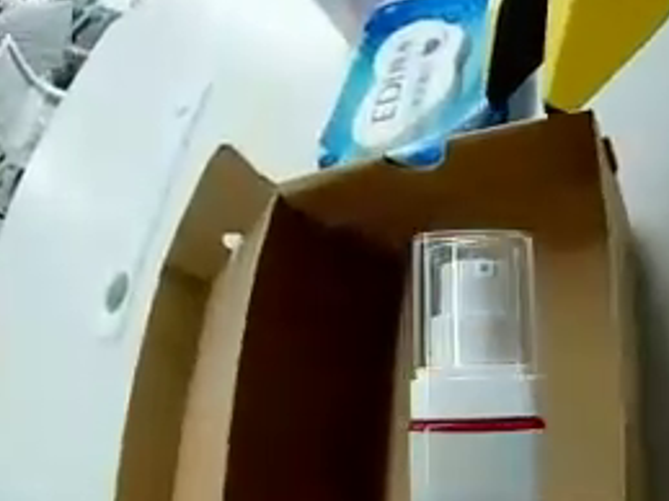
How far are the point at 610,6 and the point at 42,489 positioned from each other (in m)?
0.59

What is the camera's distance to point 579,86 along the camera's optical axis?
115mm

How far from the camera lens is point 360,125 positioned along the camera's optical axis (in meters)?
0.34

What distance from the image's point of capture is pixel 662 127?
0.26 m

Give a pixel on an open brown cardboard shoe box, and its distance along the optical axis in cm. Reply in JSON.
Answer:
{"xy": [298, 357], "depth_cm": 25.3}

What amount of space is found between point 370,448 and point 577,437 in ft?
0.35

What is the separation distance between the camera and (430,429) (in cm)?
10.2

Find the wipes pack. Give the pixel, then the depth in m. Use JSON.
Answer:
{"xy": [414, 45], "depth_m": 0.348}

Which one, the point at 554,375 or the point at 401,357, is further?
the point at 401,357

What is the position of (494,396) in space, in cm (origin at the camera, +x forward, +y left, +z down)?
(10.0, -3.0, 2.9)

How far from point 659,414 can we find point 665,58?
21.8 cm

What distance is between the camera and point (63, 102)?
1019 mm

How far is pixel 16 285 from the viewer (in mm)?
716

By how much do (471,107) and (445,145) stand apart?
0.10 m

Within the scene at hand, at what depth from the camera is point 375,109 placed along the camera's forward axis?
34.0 cm

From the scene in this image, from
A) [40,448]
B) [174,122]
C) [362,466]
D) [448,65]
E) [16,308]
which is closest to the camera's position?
[362,466]

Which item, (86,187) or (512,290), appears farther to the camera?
(86,187)

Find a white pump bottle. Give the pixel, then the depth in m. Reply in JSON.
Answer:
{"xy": [476, 489], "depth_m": 0.095}

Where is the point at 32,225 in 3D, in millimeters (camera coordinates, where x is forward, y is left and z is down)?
(775, 490, -42)

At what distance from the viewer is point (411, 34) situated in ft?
1.16
